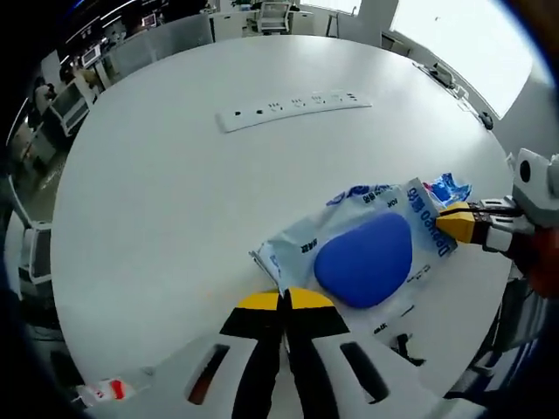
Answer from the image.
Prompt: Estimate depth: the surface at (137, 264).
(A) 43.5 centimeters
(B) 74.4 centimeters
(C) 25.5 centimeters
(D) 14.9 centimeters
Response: D

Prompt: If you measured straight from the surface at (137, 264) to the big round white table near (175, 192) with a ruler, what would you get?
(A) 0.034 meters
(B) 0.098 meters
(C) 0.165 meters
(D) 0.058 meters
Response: B

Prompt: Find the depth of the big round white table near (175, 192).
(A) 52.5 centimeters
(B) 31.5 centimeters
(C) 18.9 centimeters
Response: C

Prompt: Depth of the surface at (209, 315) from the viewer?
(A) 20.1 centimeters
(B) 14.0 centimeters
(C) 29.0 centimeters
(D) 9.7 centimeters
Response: B

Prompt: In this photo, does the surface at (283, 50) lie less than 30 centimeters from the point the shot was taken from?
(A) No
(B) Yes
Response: A

